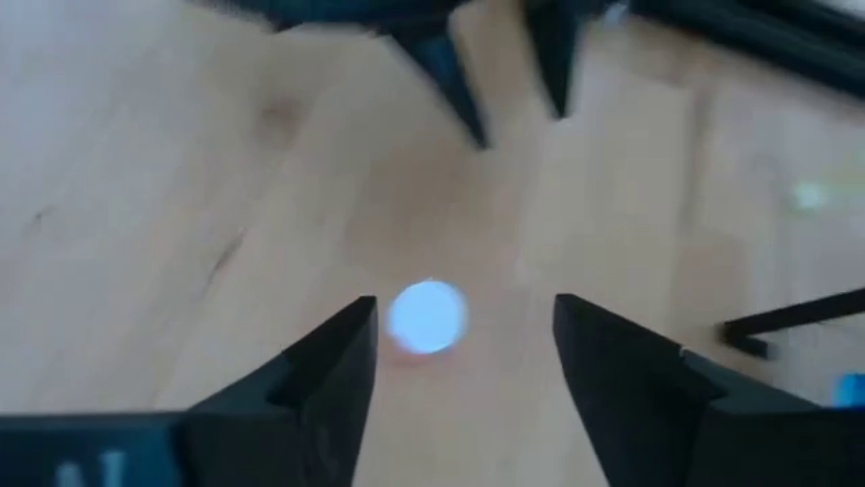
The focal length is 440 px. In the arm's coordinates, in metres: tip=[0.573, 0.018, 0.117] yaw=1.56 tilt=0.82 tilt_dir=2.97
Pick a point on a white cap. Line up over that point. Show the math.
White cap: at (426, 318)
Going straight down, the gripper lands at: (436, 355)
Error right in the picture ≈ -0.004 m
Error up in the picture ≈ 0.013 m
Picture right, in the arm's axes = (cos(yaw), sin(yaw)) = (cos(1.56), sin(1.56)) = (0.011, 1.000)
Picture up, in the arm's axes = (-sin(yaw), cos(yaw)) = (-1.000, 0.011)
Move = error right × picture right + error up × picture up = -0.004 × (0.011, 1.000) + 0.013 × (-1.000, 0.011) = (-0.013, -0.004) m
Target = tip + move = (0.573, 0.018) + (-0.013, -0.004) = (0.560, 0.014) m
Length of the move = √((-0.013)² + (-0.004)²) = 0.014 m
Lined up before the move (within 0.02 m)? 0.014 < 0.02, so yes
